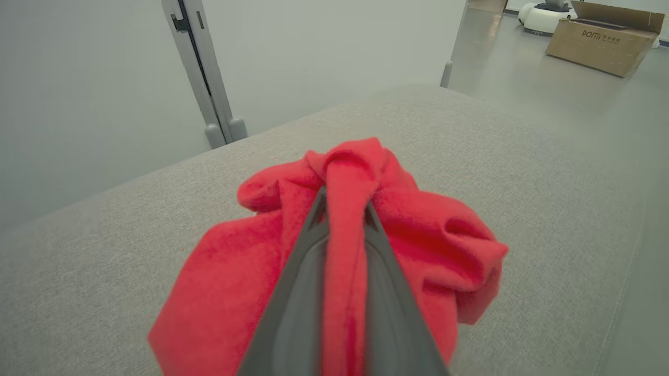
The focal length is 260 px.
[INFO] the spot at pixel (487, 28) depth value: 289.0 cm
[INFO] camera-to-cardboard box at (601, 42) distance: 180.4 cm
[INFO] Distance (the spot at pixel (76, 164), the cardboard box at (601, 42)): 305.6 cm
